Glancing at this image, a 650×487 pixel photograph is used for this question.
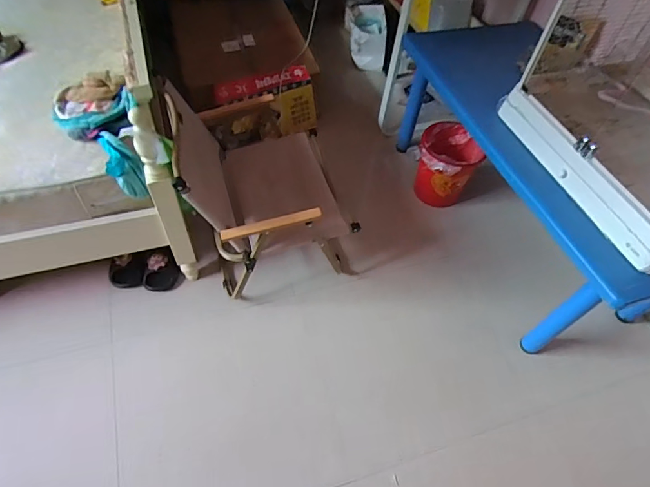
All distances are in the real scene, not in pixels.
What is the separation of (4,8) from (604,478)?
234.3 centimetres

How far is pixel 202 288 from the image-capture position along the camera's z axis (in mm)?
1499

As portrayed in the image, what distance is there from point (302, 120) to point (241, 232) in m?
0.872

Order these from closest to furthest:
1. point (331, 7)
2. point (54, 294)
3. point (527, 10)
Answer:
point (54, 294) → point (527, 10) → point (331, 7)

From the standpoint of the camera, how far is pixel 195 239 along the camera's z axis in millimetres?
1330

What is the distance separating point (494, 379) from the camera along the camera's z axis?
1453 mm

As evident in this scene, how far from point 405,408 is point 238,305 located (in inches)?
25.38

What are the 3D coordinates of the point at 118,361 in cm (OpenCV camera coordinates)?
(-62.8, 35.9, 130.8)

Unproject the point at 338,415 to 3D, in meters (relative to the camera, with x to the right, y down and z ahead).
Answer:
(0.041, 0.514, 1.278)

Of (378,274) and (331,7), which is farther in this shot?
(331,7)

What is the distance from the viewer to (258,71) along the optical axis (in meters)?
1.851

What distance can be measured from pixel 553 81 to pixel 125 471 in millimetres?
1586

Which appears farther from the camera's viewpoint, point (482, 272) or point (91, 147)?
point (482, 272)

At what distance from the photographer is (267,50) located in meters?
1.859

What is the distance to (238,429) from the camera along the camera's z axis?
1253mm

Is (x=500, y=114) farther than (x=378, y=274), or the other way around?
(x=378, y=274)

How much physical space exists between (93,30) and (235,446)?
4.314 ft

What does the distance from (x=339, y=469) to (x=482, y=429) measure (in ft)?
1.648

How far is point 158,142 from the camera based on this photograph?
960 mm

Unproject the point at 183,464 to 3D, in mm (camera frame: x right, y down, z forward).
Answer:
(-384, 600, 1165)

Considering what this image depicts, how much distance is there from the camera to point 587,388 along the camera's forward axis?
146.4 cm

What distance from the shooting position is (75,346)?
1.314m

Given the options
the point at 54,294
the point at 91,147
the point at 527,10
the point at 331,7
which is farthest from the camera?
the point at 331,7
